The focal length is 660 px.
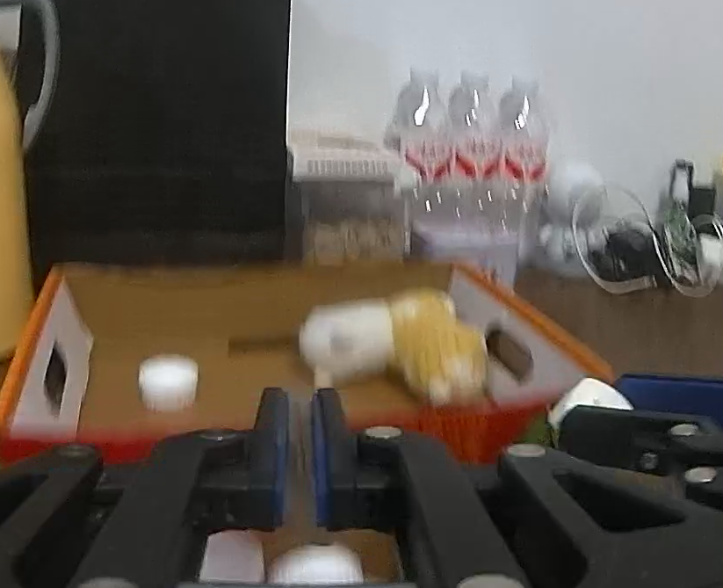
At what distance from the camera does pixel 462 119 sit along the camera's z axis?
714 mm

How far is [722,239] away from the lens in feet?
2.591

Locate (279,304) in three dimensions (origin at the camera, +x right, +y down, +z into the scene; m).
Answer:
(-0.063, 0.008, 0.505)

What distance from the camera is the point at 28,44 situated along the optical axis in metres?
0.499

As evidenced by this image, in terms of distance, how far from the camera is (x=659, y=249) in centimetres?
76.6

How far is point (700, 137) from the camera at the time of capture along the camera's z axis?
0.830m

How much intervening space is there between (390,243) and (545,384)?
256 mm

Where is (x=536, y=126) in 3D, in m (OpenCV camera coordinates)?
(0.206, -0.191, 0.728)

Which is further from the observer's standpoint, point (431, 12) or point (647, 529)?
point (431, 12)

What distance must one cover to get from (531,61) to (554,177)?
141 millimetres

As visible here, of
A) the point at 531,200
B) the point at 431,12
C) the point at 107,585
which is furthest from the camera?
the point at 531,200

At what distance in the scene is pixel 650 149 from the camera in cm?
81.5

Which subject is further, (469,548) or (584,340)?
(584,340)

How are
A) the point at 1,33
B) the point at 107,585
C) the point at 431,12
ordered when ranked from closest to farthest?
the point at 107,585
the point at 1,33
the point at 431,12

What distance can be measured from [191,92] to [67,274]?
0.203m

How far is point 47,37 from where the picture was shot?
0.413 m

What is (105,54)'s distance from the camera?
0.521m

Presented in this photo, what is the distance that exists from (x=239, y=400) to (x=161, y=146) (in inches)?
10.02

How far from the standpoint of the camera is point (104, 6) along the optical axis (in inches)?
19.98

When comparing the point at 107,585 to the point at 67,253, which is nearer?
the point at 107,585

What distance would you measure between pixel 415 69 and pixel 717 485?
0.629 metres

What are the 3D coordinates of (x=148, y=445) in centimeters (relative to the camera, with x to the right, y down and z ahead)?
(-9.1, 6.7, 26.9)

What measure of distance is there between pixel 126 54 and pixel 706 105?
762 mm
